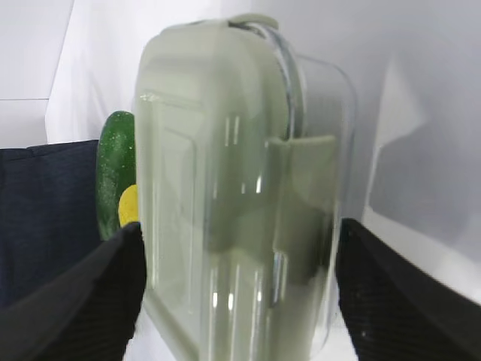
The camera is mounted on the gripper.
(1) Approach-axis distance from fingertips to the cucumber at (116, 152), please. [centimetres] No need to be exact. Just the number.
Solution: 19
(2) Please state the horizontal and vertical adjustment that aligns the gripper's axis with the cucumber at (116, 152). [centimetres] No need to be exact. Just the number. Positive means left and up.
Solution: [10, -4]
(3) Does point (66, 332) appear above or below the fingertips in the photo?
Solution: below
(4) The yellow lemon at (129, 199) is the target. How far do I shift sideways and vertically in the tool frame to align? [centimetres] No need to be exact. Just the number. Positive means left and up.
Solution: [8, -6]
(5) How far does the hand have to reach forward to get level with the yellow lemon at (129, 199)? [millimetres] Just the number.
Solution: 138
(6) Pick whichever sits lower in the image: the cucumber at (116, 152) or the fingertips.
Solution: the fingertips
